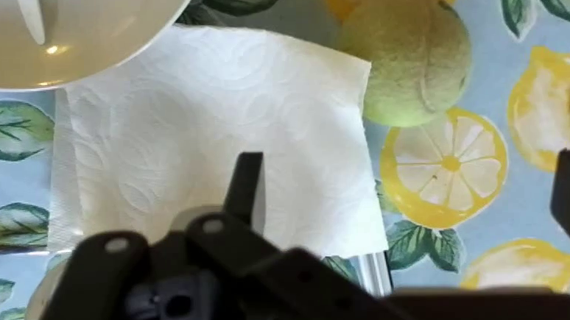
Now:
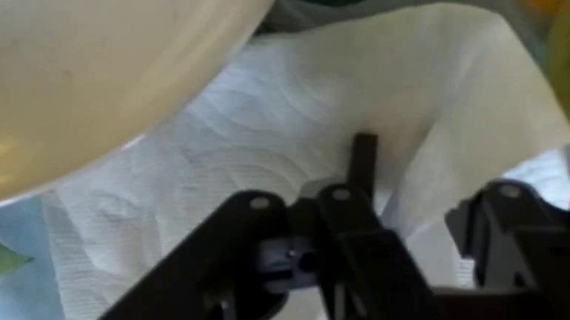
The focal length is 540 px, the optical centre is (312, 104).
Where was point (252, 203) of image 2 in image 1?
on the gripper
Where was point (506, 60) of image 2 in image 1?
[308, 47]
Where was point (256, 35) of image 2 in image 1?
[193, 25]
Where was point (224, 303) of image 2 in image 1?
on the gripper
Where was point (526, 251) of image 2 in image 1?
on the gripper
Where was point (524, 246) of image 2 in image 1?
on the gripper
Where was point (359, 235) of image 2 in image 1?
on the gripper
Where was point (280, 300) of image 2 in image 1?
on the gripper
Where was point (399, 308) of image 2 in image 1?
on the gripper
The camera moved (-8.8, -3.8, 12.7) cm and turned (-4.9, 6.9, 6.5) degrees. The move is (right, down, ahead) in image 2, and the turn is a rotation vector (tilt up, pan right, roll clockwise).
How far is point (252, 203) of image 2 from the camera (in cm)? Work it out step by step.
Match in image 1: it moves with the camera, so can't triangulate
Estimated depth ~ 12.1 cm
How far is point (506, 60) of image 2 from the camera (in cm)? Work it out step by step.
Match in image 1: (308, 47)
Lens distortion: small
With the camera's turn undone = (308, 47) rotated by (4.9, -6.9, -6.5) degrees = (233, 4)
Shift in x = 233 - 506 = -273 px
Pixels from centre = 233 - 312 = -79 px
Depth = (focal length * move right - pixels from centre * move ahead) / shift = (540 * (-8.8) - (-79) * 12.7) / (-273) = (-4752 - (-1003.3)) / (-273) = -3748.7 / (-273) = 13.7 cm
